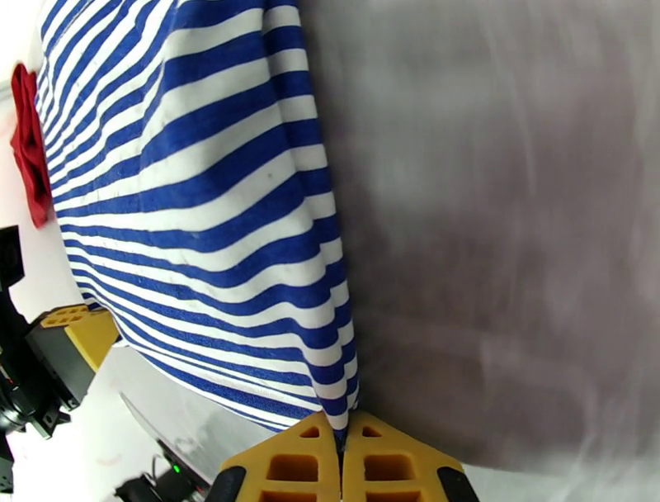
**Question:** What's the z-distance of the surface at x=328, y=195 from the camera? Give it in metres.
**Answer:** about 0.067 metres

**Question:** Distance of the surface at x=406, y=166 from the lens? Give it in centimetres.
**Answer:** about 6.0 centimetres

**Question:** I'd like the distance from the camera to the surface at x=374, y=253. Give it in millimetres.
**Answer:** about 71 millimetres

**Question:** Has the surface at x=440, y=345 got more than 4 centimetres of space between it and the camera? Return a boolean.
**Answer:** true

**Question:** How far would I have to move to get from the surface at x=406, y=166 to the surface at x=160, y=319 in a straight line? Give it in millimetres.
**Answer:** about 121 millimetres

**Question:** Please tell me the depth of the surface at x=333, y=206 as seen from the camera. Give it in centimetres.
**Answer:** about 6.8 centimetres

